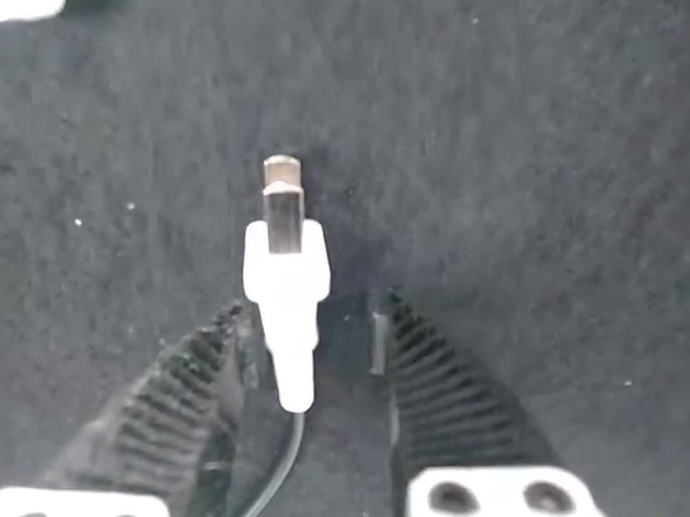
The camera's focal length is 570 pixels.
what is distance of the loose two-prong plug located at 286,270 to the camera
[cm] From the viewpoint of this photo, the loose two-prong plug located at 286,270 is 9.9 centimetres away.
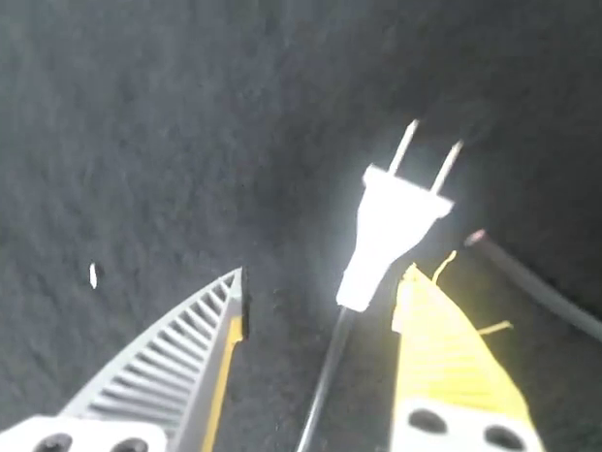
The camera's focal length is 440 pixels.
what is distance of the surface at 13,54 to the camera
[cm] From the viewpoint of this photo, the surface at 13,54 is 12.9 centimetres away.
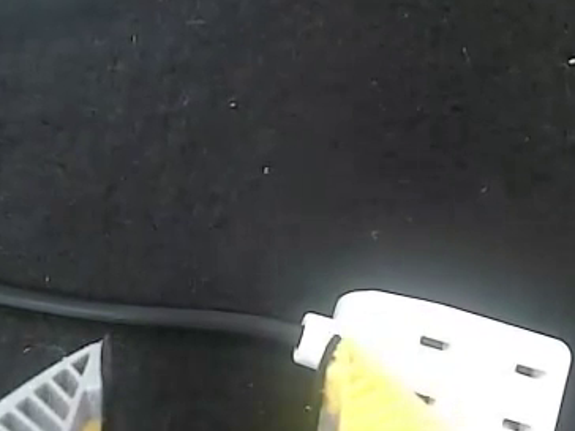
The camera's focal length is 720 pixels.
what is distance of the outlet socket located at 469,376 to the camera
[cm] From the viewpoint of this photo, the outlet socket located at 469,376 is 15.8 centimetres away.
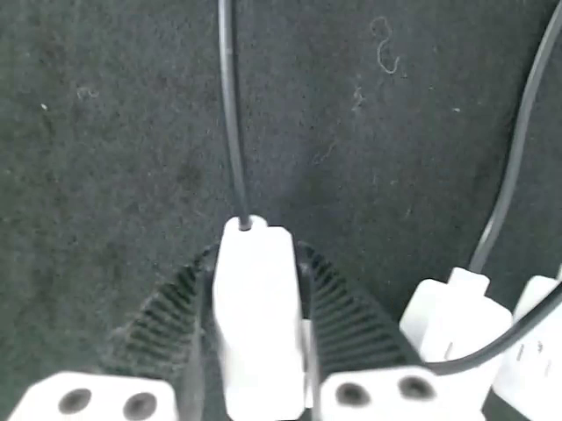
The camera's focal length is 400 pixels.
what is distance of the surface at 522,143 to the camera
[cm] From the viewpoint of this photo, the surface at 522,143 is 15.6 centimetres away.
